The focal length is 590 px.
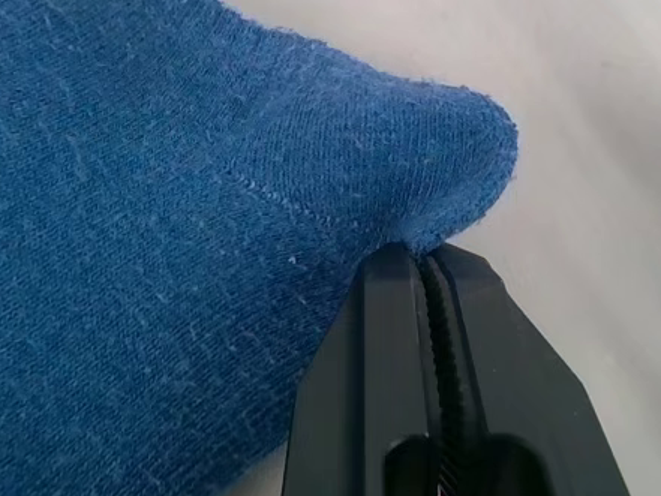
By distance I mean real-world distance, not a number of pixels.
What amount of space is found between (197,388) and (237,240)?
2.3 cm

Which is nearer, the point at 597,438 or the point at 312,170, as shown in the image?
the point at 597,438

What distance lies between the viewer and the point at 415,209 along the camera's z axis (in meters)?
0.100

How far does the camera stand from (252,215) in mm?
96

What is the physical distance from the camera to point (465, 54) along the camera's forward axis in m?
0.150

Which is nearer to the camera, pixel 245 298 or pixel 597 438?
pixel 597 438

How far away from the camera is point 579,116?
0.164 metres

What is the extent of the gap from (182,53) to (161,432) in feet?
0.210

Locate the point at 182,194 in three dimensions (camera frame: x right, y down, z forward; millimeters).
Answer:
(-24, -9, 95)

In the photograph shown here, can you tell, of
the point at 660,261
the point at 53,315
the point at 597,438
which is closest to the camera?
the point at 597,438

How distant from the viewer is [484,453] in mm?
59

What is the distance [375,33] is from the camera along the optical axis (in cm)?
13.7

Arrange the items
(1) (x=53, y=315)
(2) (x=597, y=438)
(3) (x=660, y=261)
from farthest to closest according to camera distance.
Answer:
(3) (x=660, y=261) → (1) (x=53, y=315) → (2) (x=597, y=438)

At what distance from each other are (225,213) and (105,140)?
0.89 inches

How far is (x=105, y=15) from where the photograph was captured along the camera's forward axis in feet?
0.330

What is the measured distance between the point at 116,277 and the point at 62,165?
0.066 ft

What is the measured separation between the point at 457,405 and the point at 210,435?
39 millimetres

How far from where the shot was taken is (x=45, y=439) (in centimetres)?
7.9

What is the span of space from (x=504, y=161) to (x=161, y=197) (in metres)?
0.059

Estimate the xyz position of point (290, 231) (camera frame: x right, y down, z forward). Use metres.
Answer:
(-0.006, -0.003, 0.097)

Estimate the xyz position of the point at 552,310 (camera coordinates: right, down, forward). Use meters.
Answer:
(0.049, 0.014, 0.129)

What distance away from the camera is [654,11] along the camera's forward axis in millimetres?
219

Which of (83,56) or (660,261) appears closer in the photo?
(83,56)
